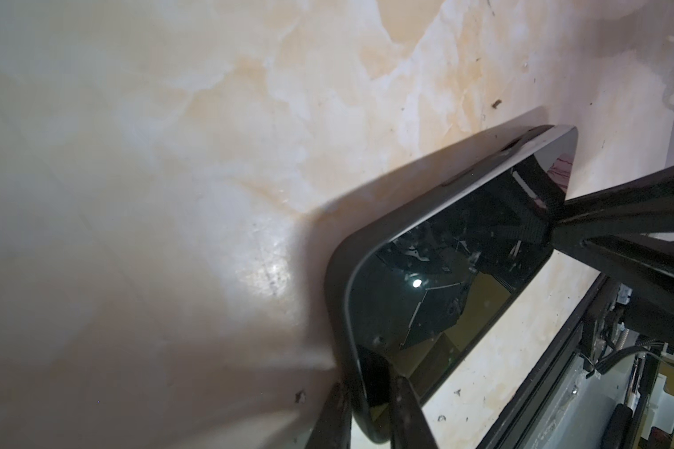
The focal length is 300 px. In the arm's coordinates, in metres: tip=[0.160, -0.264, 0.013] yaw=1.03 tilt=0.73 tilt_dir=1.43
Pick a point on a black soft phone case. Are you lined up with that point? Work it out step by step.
Black soft phone case: pixel (337, 275)
Going straight down, the gripper lands at: (365, 401)
Gap right in the picture ≈ -0.009 m
Gap up in the picture ≈ 0.041 m
Picture right, in the arm's axes = (cos(yaw), sin(yaw)) = (cos(1.03), sin(1.03)) = (0.515, 0.857)
Picture up, in the arm's axes = (-sin(yaw), cos(yaw)) = (-0.857, 0.515)
Move = gap right × picture right + gap up × picture up = -0.009 × (0.515, 0.857) + 0.041 × (-0.857, 0.515) = (-0.040, 0.013) m
New position = tip + move = (0.160, -0.264) + (-0.040, 0.013) = (0.120, -0.251) m
Length of the move = √((-0.040)² + 0.013²) = 0.042 m
Lined up (within 0.02 m)? 0.042 ≥ 0.02, so no
